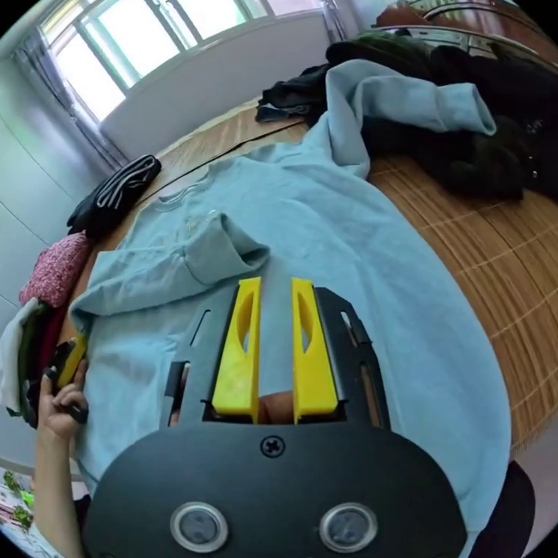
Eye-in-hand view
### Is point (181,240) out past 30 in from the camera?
No.

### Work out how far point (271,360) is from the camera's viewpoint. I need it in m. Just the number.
0.203

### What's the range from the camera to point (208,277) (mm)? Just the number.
262

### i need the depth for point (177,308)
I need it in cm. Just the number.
29.3

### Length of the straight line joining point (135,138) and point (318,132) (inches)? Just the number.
98.3

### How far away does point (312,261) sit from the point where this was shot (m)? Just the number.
0.256

